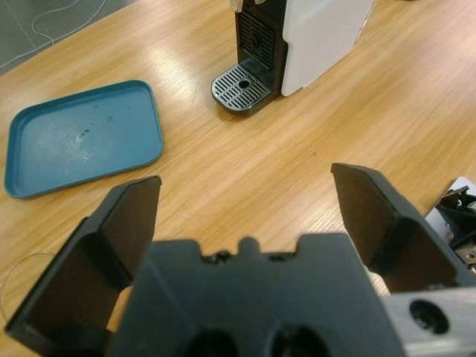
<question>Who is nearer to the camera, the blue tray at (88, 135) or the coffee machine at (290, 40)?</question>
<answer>the coffee machine</answer>
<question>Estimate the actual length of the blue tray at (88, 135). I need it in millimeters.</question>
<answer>245 mm</answer>
